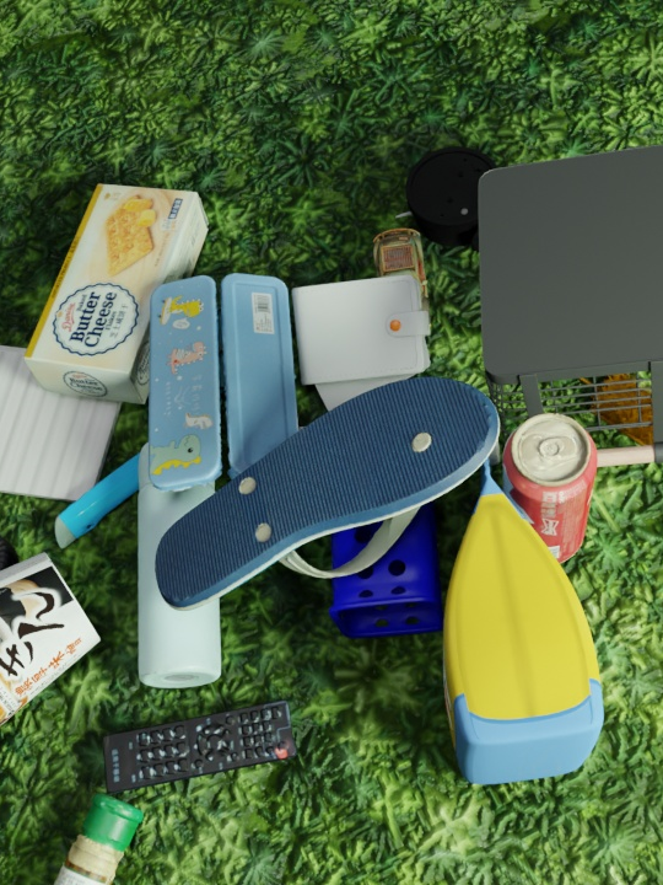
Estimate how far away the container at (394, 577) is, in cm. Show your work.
Opposite edges: (427, 504), (427, 632)
Physical size ≈ 10.3 cm
Size in pixels = 632 - 504 = 128 px
Focal length ≈ 1130 px
Depth = focal length · physical size / size in pixels = 1130 · 10.3 / 128 = 90.9 cm
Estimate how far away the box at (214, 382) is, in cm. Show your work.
Opposite edges: (232, 273), (232, 477)
Physical size ≈ 17.1 cm
Size in pixels = 477 - 273 = 204 px
Depth = focal length · physical size / size in pixels = 1130 · 17.1 / 204 = 94.7 cm
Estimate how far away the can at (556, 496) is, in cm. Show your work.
Opposite edges: (577, 421), (552, 552)
Physical size ≈ 10.1 cm
Size in pixels = √((577 - 552)² + (552 - 421)²) = 133 px
Depth = focal length · physical size / size in pixels = 1130 · 10.1 / 133 = 85.8 cm
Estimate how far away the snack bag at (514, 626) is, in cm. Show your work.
Opposite edges: (489, 470), (532, 779)
Physical size ≈ 22.9 cm
Size in pixels = √((532 - 489)² + (779 - 470)²) = 312 px
Depth = focal length · physical size / size in pixels = 1130 · 22.9 / 312 = 82.9 cm
